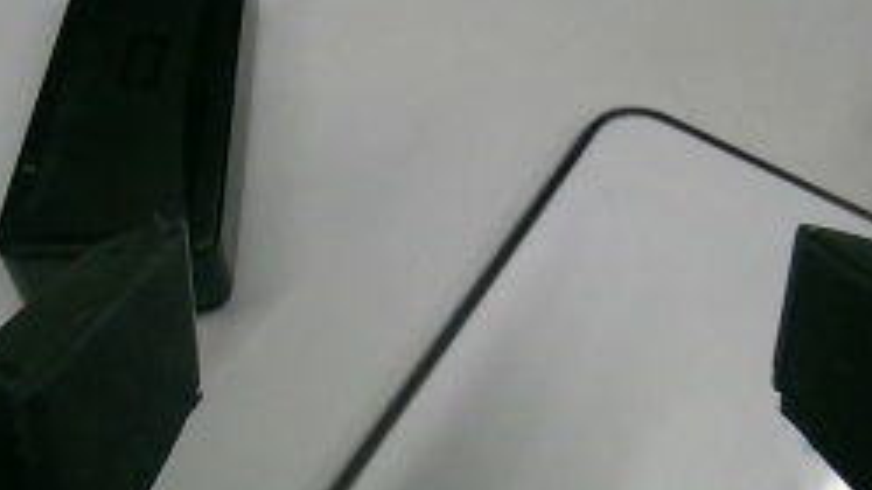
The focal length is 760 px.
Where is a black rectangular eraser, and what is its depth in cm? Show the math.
Location: (134, 141)
Opposite edges: (37, 105), (242, 122)
Apparent span = sqrt((242 - 37)^2 + (122 - 105)^2) = 206 px
True span ≈ 5.1 cm
Distance = focal length * true span / apparent span = 760 * 5.1 / 206 = 18.8 cm
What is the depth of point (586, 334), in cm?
19.0
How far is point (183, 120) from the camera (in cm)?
18.8
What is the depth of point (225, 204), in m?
0.180
